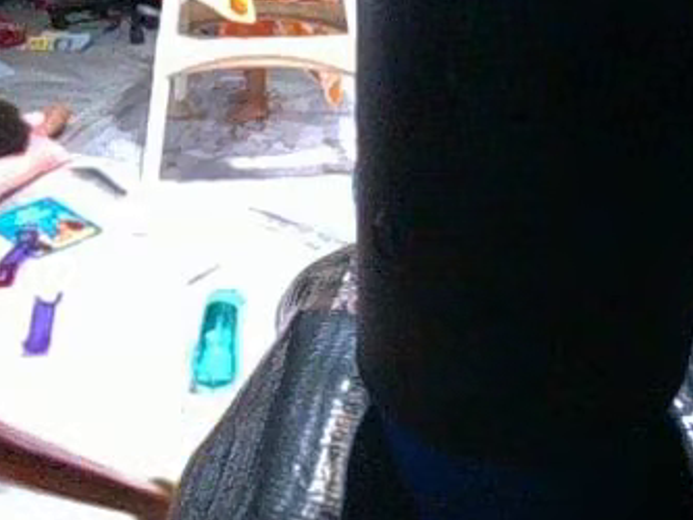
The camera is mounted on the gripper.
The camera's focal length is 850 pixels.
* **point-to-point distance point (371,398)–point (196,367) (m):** 1.25
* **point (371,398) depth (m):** 0.06
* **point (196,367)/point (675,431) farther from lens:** point (196,367)
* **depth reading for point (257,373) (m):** 0.07
